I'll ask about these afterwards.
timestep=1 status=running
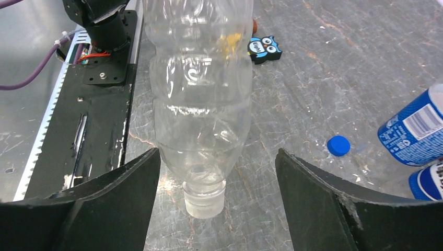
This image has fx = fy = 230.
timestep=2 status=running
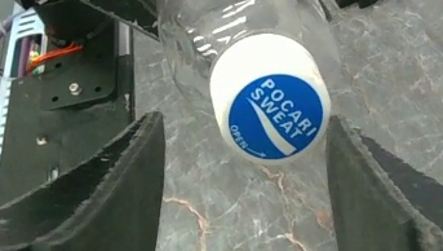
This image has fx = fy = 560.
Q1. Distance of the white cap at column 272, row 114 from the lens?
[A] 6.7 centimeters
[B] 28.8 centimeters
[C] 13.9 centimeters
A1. C

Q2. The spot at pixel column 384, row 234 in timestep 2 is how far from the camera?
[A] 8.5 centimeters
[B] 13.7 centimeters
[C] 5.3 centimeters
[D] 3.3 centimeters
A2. A

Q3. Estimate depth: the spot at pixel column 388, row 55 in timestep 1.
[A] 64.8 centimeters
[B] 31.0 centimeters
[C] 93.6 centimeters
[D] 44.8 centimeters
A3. D

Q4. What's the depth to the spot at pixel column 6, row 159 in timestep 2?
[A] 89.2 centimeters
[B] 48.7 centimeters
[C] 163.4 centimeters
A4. B

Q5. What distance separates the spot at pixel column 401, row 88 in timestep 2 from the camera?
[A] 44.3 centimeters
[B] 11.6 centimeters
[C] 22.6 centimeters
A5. A

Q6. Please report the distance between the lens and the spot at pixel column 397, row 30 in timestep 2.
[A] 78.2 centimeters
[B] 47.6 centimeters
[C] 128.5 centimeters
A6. B

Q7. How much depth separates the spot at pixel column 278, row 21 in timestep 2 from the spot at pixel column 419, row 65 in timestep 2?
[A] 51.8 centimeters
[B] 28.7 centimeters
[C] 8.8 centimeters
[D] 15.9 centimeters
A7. B

